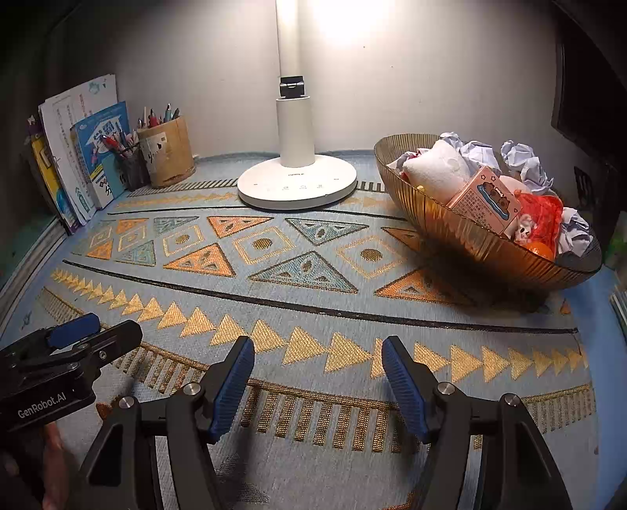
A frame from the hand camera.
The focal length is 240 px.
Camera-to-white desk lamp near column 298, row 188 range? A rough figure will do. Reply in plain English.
Maybe 0.26 m.
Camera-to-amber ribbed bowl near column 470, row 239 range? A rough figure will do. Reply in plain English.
Maybe 0.12 m.
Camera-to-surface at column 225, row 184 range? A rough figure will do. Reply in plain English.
Maybe 0.33 m.
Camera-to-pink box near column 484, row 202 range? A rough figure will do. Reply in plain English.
Maybe 0.13 m.
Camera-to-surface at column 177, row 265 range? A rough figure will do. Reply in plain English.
Maybe 0.21 m.
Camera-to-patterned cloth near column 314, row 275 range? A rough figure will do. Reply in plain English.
Maybe 0.19 m.
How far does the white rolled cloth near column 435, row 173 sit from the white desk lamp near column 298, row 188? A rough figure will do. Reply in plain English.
Roughly 0.16 m in a straight line.
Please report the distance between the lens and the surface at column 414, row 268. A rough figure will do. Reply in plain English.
It's 0.19 m away.
